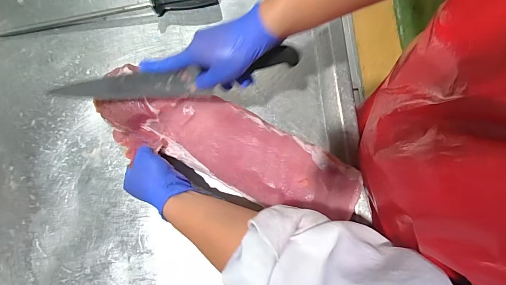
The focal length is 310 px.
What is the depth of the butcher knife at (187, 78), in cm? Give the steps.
Opposite edges: (48, 94), (297, 50)
Actual span parallel to the image plane ≈ 35.6 cm
Span in the image = √((297 - 48)² + (94 - 50)²) = 253 px
Distance = focal length · actual span / span in the image = 310 · 35.6 / 253 = 43.6 cm
